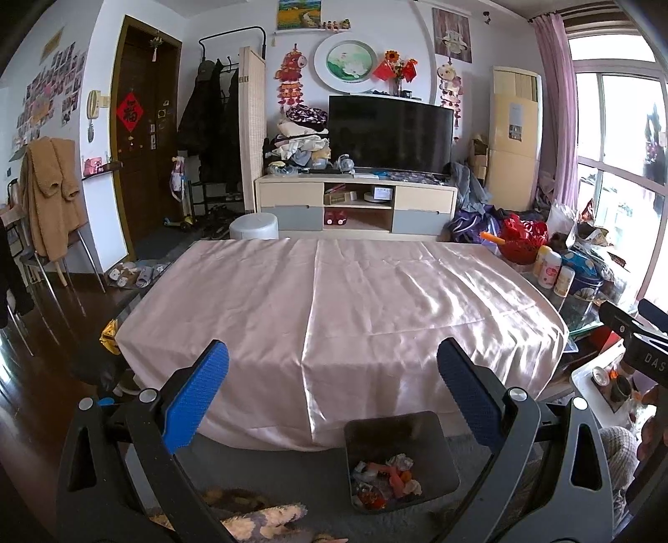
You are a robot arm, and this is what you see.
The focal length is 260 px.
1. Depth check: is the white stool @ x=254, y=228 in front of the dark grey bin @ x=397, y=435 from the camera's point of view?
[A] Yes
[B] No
B
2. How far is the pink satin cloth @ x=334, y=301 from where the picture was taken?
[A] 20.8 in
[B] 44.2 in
A
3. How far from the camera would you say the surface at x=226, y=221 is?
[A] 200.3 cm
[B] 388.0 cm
A
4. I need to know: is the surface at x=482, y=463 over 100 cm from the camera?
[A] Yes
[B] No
B
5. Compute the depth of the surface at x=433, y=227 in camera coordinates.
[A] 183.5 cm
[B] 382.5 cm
A
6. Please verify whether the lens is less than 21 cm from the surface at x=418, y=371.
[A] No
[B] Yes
A
